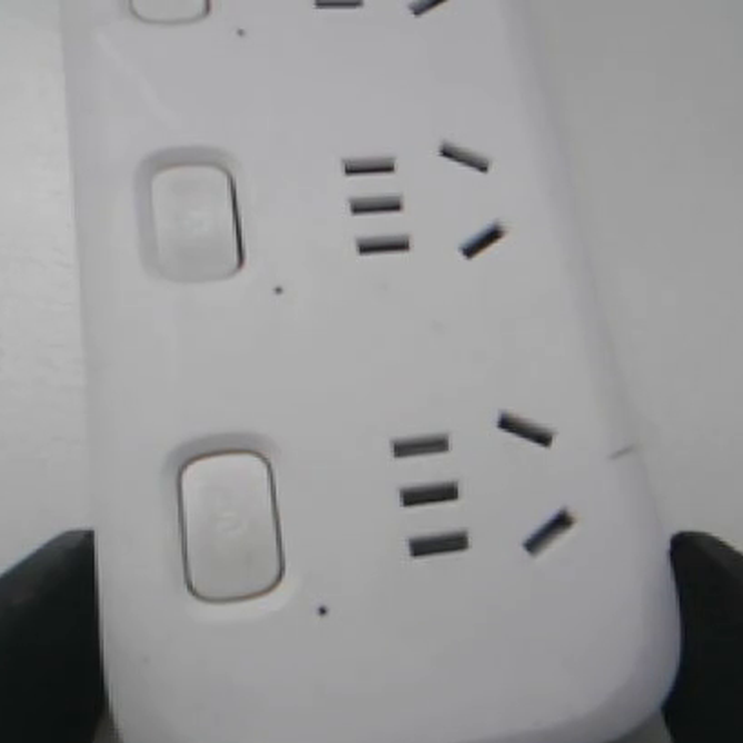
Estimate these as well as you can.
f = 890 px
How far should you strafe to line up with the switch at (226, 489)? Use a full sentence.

With respect to the gripper tips, the lateral displacement of the switch at (226, 489) is 19 millimeters left.

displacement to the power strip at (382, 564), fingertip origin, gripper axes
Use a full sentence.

The end effector reaches the power strip at (382, 564) with its fingertips after moving 2 millimeters left, 20 millimeters up and 16 millimeters back.

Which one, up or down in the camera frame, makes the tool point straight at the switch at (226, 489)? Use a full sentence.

For the fingers to point right at the switch at (226, 489), the wrist-cam view says move up.

